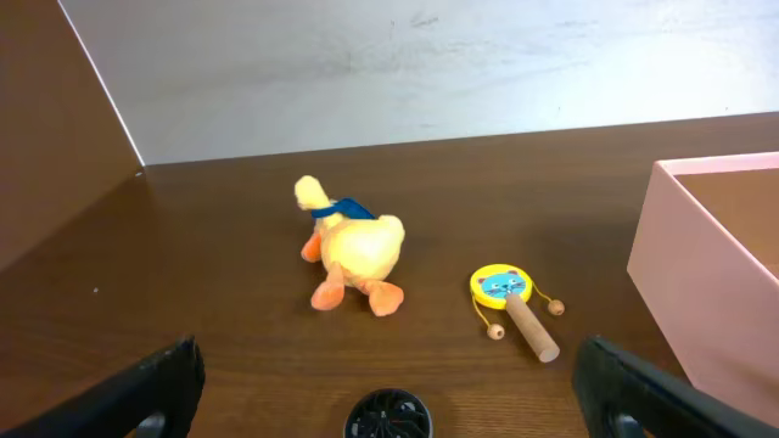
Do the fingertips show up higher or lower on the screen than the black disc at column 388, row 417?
higher
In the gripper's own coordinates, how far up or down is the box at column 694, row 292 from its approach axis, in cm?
7.3 down
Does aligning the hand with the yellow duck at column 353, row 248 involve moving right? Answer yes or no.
no
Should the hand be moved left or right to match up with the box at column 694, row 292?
right
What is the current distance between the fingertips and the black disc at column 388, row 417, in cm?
16.2
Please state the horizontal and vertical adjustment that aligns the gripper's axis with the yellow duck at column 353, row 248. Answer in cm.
3.2 to the left; 9.6 down
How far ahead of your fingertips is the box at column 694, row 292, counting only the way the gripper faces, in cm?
12.6
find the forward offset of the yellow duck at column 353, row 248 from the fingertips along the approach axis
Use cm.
21.8
